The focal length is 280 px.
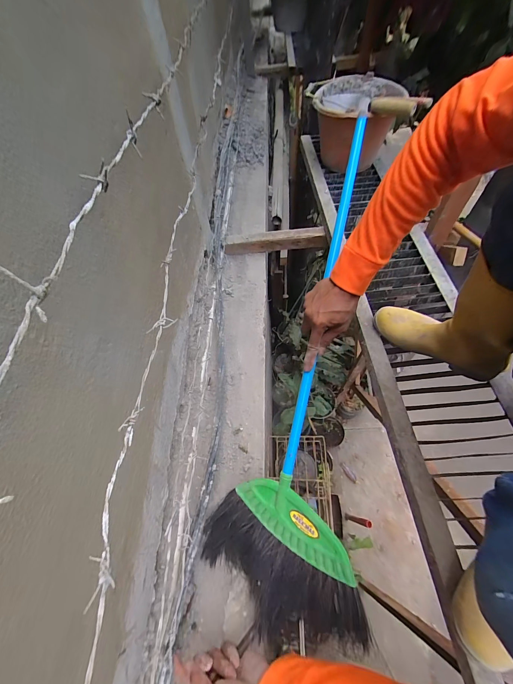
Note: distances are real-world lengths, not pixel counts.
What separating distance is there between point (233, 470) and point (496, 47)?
192.9 centimetres

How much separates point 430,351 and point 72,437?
2.083ft

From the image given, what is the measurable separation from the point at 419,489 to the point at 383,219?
461 millimetres

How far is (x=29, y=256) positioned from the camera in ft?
0.768

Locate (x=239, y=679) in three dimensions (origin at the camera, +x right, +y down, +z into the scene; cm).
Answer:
(-2.4, 46.7, 38.3)

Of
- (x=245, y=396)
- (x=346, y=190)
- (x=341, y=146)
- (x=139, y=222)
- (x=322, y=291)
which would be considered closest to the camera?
(x=139, y=222)

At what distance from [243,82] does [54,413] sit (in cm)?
210.6

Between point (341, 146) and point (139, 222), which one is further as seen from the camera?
point (341, 146)

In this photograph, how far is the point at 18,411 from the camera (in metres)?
0.220

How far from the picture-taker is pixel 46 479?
0.245 m

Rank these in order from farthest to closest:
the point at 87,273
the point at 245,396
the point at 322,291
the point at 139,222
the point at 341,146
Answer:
the point at 341,146, the point at 245,396, the point at 322,291, the point at 139,222, the point at 87,273

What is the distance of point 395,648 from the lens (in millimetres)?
1650

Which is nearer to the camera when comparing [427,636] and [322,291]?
[322,291]

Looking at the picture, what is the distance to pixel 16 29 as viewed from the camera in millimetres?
230

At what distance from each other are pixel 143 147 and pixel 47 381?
393mm

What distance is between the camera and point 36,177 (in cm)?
24.0

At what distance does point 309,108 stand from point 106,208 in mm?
1267

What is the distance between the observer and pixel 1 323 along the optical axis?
20.9cm

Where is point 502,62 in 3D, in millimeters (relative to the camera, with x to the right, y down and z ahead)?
(259, -294, 291)

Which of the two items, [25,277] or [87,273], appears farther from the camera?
[87,273]

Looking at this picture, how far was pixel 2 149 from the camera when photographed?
212 millimetres

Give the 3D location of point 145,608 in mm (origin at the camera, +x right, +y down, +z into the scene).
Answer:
(-176, 421, 437)

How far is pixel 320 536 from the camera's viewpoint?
1.508 feet
